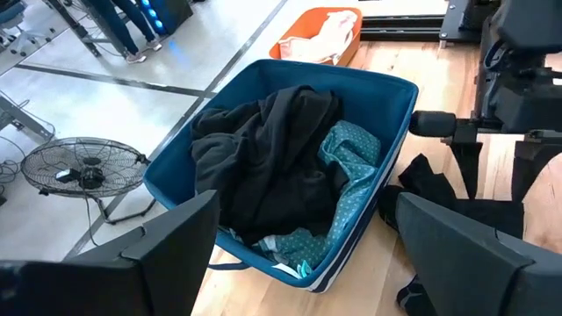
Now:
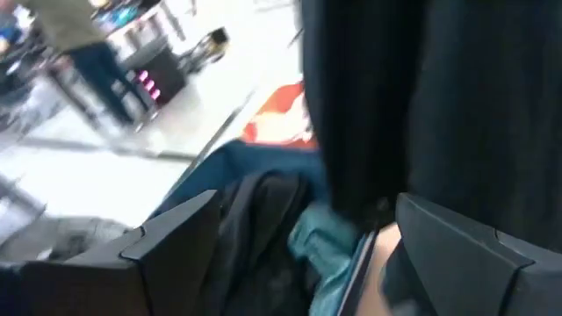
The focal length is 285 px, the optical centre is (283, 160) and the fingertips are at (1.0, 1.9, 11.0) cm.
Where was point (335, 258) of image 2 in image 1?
[362, 166]
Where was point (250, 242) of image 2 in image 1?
[286, 147]
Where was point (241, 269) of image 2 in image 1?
[278, 169]
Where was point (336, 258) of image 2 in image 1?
[363, 166]
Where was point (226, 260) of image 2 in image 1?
[264, 160]
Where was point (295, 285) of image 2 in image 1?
[326, 184]
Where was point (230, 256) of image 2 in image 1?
[268, 157]
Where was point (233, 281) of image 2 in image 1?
[270, 177]
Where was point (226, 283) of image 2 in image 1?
[264, 178]
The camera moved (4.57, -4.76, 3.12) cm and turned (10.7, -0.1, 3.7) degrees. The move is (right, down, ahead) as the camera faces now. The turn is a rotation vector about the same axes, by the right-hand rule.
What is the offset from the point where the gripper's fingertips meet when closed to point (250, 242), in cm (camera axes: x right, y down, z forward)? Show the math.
Same point in image 1: (286, 147)
Lens distortion: small
Without the rotation = (286, 147) rotated by (-10.7, 0.1, -3.7) degrees = (287, 200)
Disparity in y = 200 - 242 = -42 px
Pixels from centre = 200 - 160 = 40 px
Depth = (focal length * move down - pixels from centre * move ahead) / disparity = (285 * (-4.76) - 40 * 3.12) / (-42) = (-1356.6 - 124.8) / (-42) = -1481.4 / (-42) = 35.3 cm
Right of the camera = (x - centre x) * depth / focal length = (250 - 283) * 35.3 / 285 = -4.1 cm
Down from the camera = (y - centre y) * depth / focal length = (242 - 160) * 35.3 / 285 = 10.2 cm
From the fingertips = (right, down, depth) - fingertips = (-4.1, 10.2, 35.3) - (1.0, 1.9, 11.0) = (-5.1, 8.3, 24.3) cm
Between the fingers? no
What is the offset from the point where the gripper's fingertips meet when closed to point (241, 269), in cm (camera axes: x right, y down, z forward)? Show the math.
Same point in image 1: (278, 169)
Lens distortion: small
Without the rotation = (278, 169) rotated by (-10.7, 0.1, -3.7) degrees = (281, 223)
Disparity in y = 223 - 269 = -46 px
Pixels from centre = 223 - 160 = 63 px
Depth = (focal length * move down - pixels from centre * move ahead) / disparity = (285 * (-4.76) - 63 * 3.12) / (-46) = (-1356.6 - 196.56) / (-46) = -1553.16 / (-46) = 33.8 cm
Right of the camera ≈ -4.9 cm
Down from the camera ≈ 13.1 cm
From the fingertips = (right, down, depth) - fingertips = (-4.9, 13.1, 33.8) - (1.0, 1.9, 11.0) = (-5.9, 11.2, 22.8) cm
Between the fingers? no
